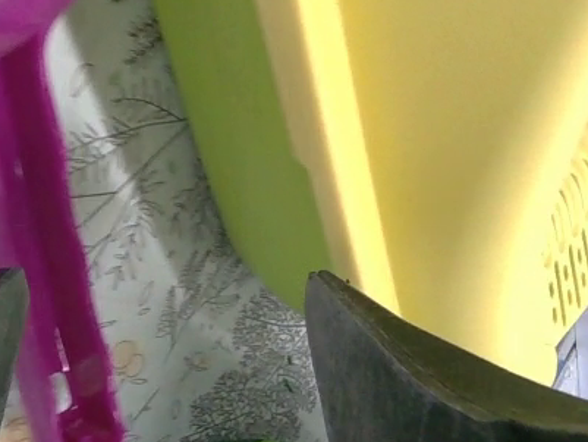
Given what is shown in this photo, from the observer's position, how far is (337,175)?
0.146 meters

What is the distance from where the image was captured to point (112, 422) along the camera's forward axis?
17.8cm

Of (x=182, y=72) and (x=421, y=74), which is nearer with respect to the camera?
(x=421, y=74)

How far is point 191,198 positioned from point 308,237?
5.0 centimetres

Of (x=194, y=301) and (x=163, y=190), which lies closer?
(x=163, y=190)

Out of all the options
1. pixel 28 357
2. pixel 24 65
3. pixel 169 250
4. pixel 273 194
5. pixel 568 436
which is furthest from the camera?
pixel 169 250

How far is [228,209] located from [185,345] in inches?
2.07

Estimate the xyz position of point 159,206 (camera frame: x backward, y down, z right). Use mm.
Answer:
(-203, -5, -45)

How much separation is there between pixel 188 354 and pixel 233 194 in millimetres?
64

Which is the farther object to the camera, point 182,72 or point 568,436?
point 182,72

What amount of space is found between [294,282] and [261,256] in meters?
0.015

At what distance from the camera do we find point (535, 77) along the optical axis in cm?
13.1

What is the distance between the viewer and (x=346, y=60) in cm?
13.8

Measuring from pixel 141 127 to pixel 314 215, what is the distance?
0.062 m

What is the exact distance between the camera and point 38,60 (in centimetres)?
13.5

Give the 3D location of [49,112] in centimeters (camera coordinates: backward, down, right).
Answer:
(-14.2, -2.6, -5.8)

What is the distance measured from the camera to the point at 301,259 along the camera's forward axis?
0.640 feet

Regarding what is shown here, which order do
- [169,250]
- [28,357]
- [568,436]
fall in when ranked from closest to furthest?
[568,436], [28,357], [169,250]

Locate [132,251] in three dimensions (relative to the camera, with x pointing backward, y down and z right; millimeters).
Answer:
(-198, 10, -52)

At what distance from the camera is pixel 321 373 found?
0.450 ft

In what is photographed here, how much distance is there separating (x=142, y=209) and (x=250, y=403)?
0.104 m

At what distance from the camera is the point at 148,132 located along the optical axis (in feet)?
0.639

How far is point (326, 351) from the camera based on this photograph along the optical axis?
0.133 metres
